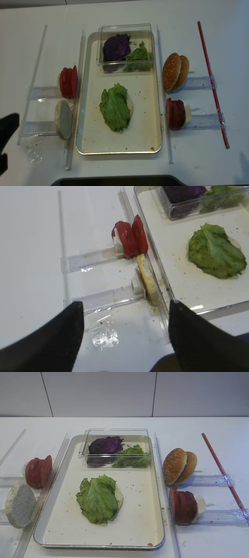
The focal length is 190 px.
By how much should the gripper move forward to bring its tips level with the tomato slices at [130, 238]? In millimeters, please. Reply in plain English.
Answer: About 265 mm along the axis.
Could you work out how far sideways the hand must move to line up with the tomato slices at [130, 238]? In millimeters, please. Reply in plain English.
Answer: That's 13 mm to the right.
